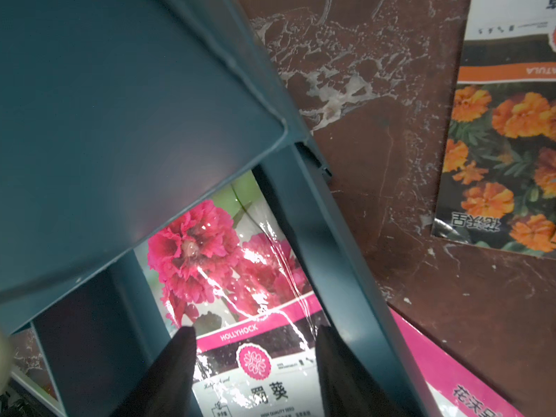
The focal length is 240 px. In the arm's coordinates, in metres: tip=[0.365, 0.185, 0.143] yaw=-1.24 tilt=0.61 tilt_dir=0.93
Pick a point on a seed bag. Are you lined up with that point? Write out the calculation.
Seed bag: at (233, 273)
Spot straight below the gripper: (286, 297)
Gap right in the image: about -0.033 m
Gap up in the image: about 0.010 m
Image right, in the arm's axes = (cos(yaw), sin(yaw)) = (cos(-1.24), sin(-1.24)) = (0.325, -0.946)
Image up, in the arm's axes = (-sin(yaw), cos(yaw)) = (0.946, 0.325)
Move = gap right * image right + gap up * image up = -0.033 * (0.325, -0.946) + 0.010 * (0.946, 0.325) = (-0.001, 0.034) m
New position = tip + move = (0.365, 0.185) + (-0.001, 0.034) = (0.364, 0.219) m
Distance to move = sqrt((-0.001)^2 + 0.034^2) = 0.034 m
Lined up (within 0.02 m)? 0.034 >= 0.02, so no
